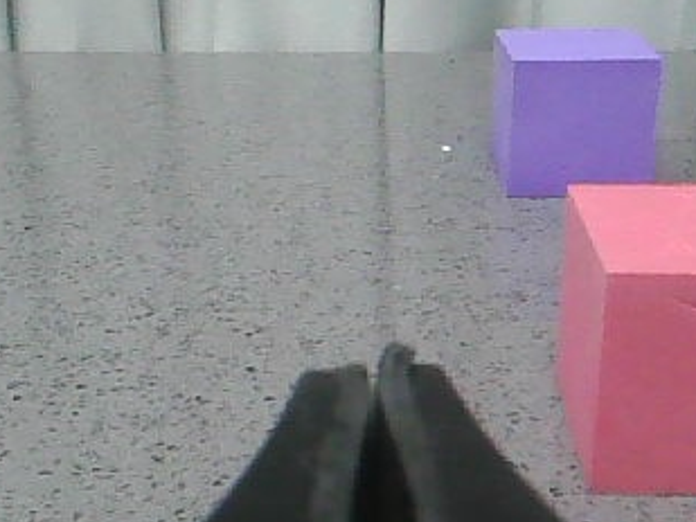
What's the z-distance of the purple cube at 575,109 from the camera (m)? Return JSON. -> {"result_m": 0.445}
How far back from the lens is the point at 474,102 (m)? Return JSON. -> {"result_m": 0.600}
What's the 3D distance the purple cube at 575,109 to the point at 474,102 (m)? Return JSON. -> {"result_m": 0.159}
